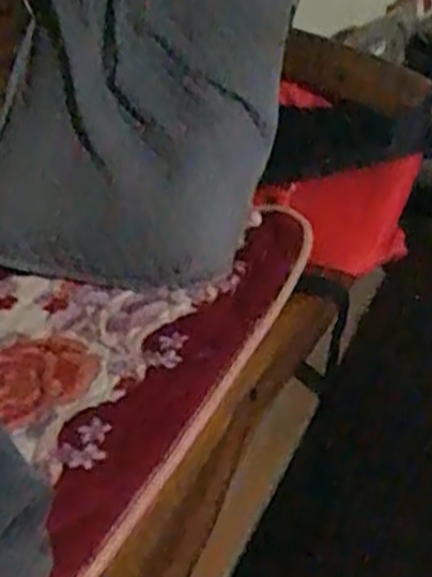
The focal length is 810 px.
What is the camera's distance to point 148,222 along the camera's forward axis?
107.5 cm

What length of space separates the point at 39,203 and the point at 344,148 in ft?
1.407

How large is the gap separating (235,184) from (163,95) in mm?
157

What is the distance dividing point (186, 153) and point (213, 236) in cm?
11.7

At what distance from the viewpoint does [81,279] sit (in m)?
1.071

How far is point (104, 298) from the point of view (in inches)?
41.30

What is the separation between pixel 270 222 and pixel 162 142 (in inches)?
7.08

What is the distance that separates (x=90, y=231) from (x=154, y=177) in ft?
0.365

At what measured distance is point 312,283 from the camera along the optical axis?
3.539 feet

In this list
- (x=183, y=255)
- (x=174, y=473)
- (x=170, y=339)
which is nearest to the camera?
(x=174, y=473)

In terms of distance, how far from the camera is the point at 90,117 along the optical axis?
1.114 m

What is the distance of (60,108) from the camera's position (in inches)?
44.48

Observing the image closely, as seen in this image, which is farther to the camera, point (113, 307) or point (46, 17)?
point (46, 17)

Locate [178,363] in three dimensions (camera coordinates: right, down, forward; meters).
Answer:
(-0.043, 0.085, 0.925)

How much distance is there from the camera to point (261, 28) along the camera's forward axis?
109.4 cm

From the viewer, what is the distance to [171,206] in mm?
1086

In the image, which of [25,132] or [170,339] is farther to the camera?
[25,132]

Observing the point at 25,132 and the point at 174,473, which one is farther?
the point at 25,132

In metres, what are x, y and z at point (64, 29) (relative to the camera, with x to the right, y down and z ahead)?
(-0.210, -0.359, 1.155)

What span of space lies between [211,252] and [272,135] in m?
0.188

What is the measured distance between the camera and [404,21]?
1.734 meters

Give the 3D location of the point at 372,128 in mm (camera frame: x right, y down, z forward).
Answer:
(208, -211, 1083)

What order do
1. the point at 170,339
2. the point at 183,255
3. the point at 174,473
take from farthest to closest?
the point at 183,255 → the point at 170,339 → the point at 174,473
